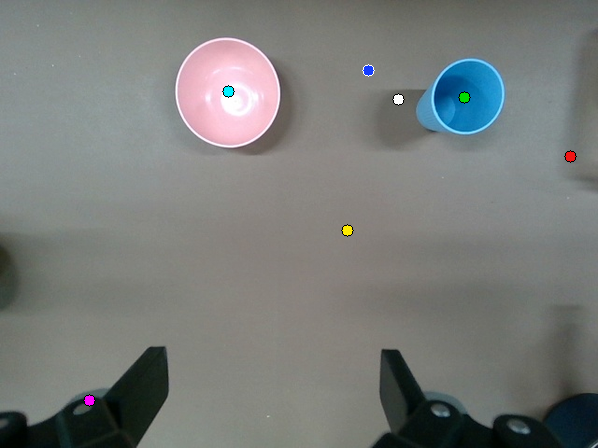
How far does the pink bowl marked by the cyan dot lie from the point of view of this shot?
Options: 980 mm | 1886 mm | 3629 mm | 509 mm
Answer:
509 mm
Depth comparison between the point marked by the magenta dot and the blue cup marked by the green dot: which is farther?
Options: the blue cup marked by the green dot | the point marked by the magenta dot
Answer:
the blue cup marked by the green dot
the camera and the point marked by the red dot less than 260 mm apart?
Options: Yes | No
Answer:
No
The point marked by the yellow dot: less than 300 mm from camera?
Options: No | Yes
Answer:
No
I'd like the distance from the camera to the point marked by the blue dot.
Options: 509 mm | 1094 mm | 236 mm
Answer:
509 mm
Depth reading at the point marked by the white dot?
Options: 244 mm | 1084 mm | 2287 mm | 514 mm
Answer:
514 mm
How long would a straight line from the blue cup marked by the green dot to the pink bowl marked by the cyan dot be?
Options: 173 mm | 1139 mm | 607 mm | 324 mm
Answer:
324 mm
